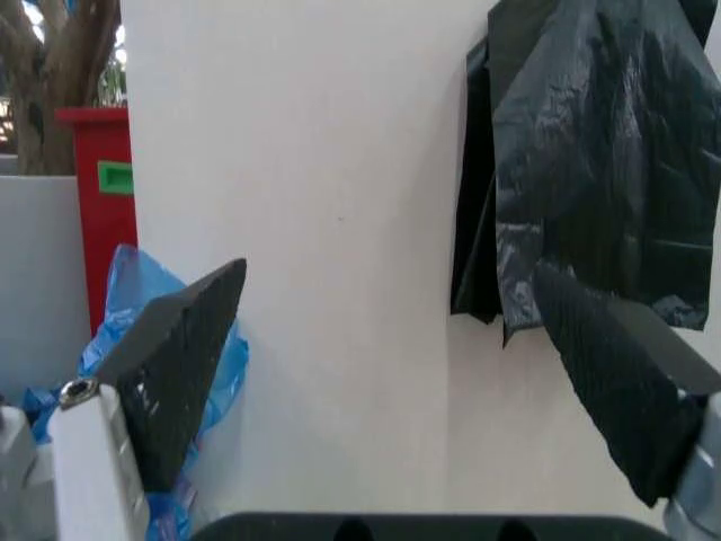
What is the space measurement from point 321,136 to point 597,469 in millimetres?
607

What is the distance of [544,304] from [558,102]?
323 millimetres

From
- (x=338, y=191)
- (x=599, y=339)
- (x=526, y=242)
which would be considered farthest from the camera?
(x=338, y=191)

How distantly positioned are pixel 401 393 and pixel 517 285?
0.971 feet

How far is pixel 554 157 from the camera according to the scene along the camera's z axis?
384 mm

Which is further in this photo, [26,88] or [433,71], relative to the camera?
[26,88]

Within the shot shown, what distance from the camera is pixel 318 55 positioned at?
0.53m

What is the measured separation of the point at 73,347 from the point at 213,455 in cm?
40.0

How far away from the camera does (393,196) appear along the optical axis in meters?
0.56

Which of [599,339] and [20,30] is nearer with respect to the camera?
[599,339]

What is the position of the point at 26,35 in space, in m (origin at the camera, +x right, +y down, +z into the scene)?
(-0.707, -0.383, 0.772)

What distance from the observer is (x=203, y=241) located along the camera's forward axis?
2.009 feet

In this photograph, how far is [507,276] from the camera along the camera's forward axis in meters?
0.38

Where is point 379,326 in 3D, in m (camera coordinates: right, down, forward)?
(0.034, 0.064, 0.611)

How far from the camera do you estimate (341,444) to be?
0.66 meters

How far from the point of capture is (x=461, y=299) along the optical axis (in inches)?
20.30

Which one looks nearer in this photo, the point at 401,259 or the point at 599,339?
the point at 599,339

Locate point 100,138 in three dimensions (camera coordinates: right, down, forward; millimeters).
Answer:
(-496, -198, 696)

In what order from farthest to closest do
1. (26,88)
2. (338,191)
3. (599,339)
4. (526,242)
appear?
(26,88) → (338,191) → (526,242) → (599,339)

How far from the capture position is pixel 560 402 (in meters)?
0.59

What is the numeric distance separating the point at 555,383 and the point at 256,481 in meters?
0.56

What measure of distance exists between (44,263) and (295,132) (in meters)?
0.61

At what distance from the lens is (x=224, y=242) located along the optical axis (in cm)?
61.2
